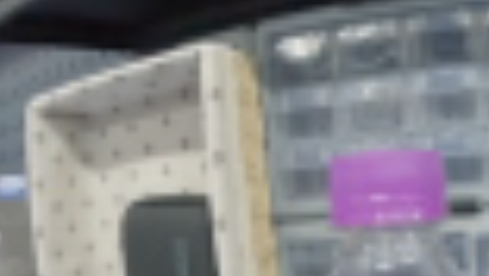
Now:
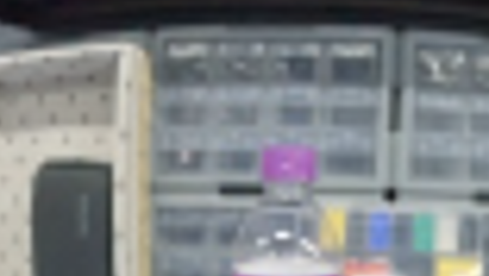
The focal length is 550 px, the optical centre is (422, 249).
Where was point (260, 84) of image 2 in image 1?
[399, 73]
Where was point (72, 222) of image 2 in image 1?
[170, 272]
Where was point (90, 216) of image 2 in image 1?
[190, 263]
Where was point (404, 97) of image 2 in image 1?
out of view
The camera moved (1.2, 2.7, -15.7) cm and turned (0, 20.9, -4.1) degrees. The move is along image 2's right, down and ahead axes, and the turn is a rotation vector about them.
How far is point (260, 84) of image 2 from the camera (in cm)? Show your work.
Same point in image 1: (399, 73)
Lens distortion: too large to triangulate
Depth ≈ 56.5 cm
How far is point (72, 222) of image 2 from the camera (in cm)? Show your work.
Same point in image 1: (170, 272)
Lens distortion: too large to triangulate
Depth ≈ 47.3 cm
